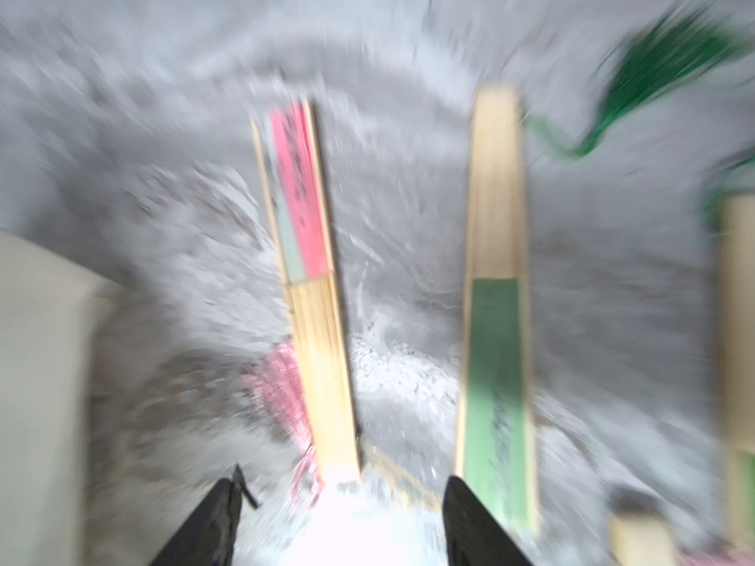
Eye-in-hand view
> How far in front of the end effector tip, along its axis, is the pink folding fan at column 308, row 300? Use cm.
Looks like 12.2 centimetres.
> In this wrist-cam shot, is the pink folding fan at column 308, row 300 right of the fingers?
no
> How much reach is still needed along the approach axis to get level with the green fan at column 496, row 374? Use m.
0.078 metres in the pointing direction.
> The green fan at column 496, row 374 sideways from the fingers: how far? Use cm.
Roughly 7.5 centimetres right.
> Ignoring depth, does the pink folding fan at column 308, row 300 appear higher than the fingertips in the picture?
Yes.
